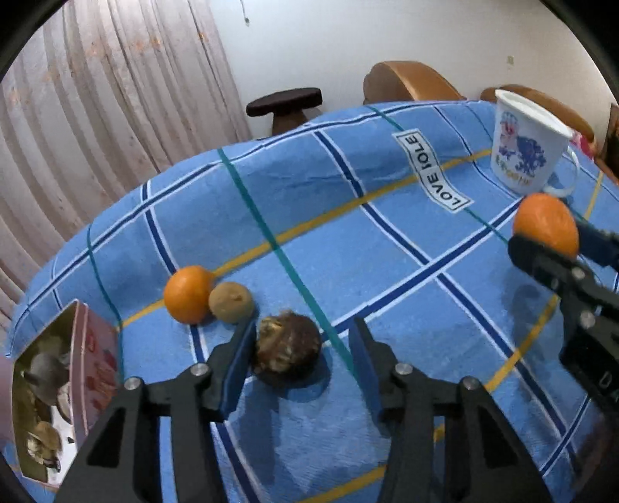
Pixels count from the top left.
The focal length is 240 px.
Is the point at [145, 93] nearer the camera than the point at [271, 403], or is it the reverse? Reply in plain English.
Answer: Going with the point at [271, 403].
Work out how far the point at [287, 248] is from the camera's viewpoint. Reply in plain English.
Answer: 17.1 cm from the camera.
Can you see whether the point at [317, 425] or the point at [230, 324] is farther from the camera? Reply in plain English.
Answer: Probably the point at [230, 324].
In terms of depth, which comes first from the camera: the point at [115, 177] or the point at [309, 454]? Reply in plain English.
Answer: I'd say the point at [309, 454].
